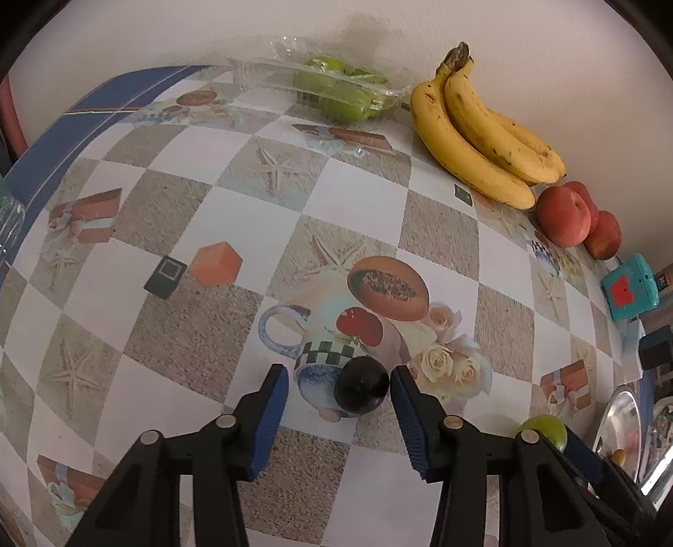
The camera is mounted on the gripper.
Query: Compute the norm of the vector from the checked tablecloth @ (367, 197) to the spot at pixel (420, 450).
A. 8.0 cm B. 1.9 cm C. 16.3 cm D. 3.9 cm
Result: C.
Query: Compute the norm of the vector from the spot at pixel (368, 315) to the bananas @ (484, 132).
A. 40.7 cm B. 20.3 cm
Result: B.
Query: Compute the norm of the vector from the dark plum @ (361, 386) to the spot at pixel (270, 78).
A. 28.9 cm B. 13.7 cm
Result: A.
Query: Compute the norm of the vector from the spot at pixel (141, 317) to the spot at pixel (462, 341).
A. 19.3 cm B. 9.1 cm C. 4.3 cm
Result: A.
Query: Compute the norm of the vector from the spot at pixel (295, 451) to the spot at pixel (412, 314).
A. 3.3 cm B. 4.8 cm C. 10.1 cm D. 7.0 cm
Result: C.
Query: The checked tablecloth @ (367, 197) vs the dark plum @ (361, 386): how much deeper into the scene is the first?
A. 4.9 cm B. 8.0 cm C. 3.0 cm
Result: B.
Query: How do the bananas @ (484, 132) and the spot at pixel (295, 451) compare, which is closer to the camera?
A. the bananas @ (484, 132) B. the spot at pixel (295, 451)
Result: B.
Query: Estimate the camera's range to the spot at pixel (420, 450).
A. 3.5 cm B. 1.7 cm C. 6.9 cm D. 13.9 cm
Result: C.
